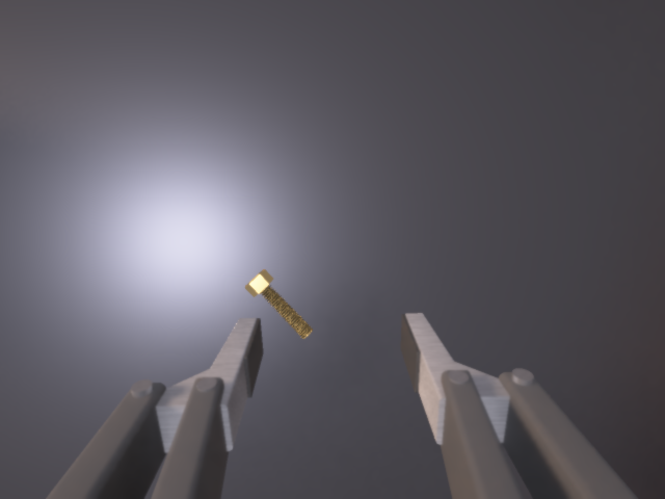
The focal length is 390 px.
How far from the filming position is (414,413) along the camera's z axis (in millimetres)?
168

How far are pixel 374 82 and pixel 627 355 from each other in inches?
6.85

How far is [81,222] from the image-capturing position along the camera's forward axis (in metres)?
0.150

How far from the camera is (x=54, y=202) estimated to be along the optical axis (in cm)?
14.9

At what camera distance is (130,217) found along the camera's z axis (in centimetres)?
15.3

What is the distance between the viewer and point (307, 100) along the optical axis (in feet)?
0.543

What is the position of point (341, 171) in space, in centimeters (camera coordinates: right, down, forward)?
(0.4, -3.4, 16.7)

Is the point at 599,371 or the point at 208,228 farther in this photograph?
the point at 599,371

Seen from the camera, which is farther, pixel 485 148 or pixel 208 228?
pixel 485 148

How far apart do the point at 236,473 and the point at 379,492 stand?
0.060 m

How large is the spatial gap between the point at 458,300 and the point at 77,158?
16.7cm

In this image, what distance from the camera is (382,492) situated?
165mm

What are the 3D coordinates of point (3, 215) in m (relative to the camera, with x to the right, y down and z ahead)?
(-0.123, -0.013, 0.146)

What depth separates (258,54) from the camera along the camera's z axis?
0.163m

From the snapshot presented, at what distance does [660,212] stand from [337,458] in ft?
0.633

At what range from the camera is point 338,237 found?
16.6cm
